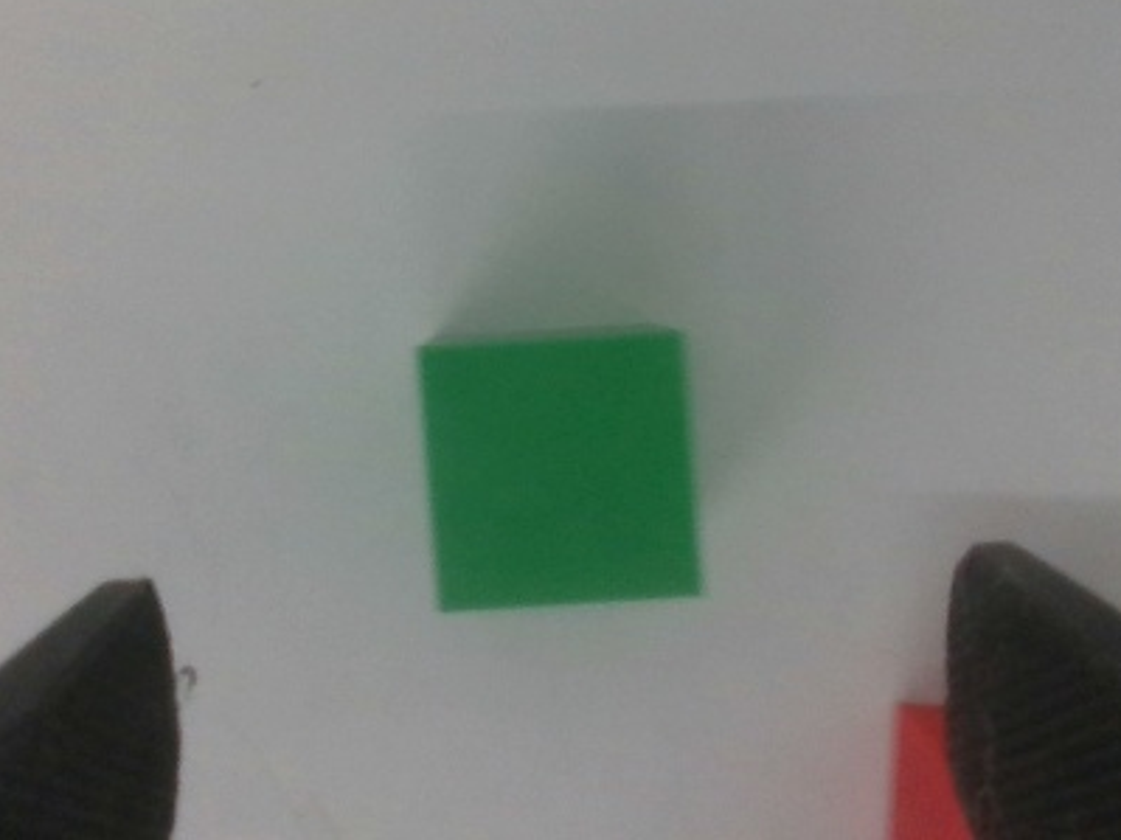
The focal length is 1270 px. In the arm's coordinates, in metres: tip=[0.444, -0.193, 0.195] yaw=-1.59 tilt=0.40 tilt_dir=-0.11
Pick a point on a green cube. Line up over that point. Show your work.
Green cube: pixel (554, 408)
Spot straight below the gripper: (546, 504)
Gap right in the picture: about 0.003 m
Gap up in the picture: about 0.017 m
Picture right, in the arm's axes = (cos(yaw), sin(yaw)) = (cos(-1.59), sin(-1.59)) = (-0.019, -1.000)
Picture up, in the arm's axes = (-sin(yaw), cos(yaw)) = (1.000, -0.019)
Move = gap right * picture right + gap up * picture up = 0.003 * (-0.019, -1.000) + 0.017 * (1.000, -0.019) = (0.017, -0.003) m
Target = tip + move = (0.444, -0.193) + (0.017, -0.003) = (0.461, -0.196) m
Length of the move = sqrt(0.017^2 + (-0.003)^2) = 0.017 m
Lined up before moving (within 0.02 m)? 0.017 < 0.02, so yes
